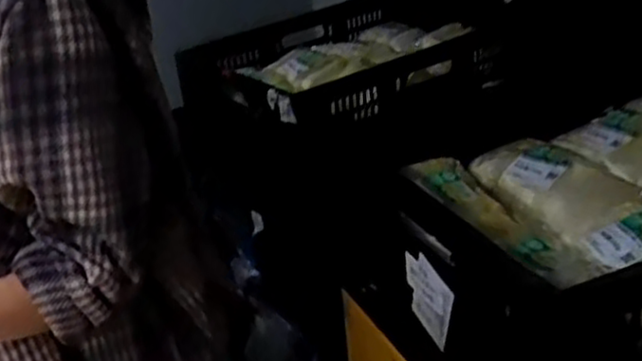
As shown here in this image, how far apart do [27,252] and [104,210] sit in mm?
89

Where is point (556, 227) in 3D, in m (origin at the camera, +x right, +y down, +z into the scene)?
(0.230, 0.046, 0.736)

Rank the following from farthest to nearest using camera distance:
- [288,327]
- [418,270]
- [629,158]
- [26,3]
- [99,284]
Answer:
[288,327]
[629,158]
[418,270]
[99,284]
[26,3]

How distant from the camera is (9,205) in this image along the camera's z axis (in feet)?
2.078

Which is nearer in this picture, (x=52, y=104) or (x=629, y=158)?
(x=52, y=104)

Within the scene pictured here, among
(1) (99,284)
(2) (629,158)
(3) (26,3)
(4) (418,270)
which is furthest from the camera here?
(2) (629,158)

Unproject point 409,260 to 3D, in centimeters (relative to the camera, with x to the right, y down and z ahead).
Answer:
(8.7, 7.9, 74.1)

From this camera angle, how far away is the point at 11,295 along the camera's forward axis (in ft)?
2.002

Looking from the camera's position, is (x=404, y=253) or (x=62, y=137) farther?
(x=404, y=253)

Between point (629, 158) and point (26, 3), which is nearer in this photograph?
point (26, 3)

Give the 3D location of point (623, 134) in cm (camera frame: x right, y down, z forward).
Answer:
(33.2, -5.1, 82.7)

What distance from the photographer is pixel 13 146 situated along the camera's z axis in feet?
1.931

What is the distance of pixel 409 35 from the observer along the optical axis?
1319mm

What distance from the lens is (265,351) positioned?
139.3 centimetres

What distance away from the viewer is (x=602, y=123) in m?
0.862

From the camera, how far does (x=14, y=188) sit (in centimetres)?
61.3

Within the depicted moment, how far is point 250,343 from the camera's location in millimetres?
1418

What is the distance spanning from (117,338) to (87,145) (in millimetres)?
225

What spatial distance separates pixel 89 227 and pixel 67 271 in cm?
4.1

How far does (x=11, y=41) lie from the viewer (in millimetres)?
568

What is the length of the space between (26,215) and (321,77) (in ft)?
2.343

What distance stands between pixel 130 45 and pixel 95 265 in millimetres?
193

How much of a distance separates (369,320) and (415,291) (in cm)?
12.1
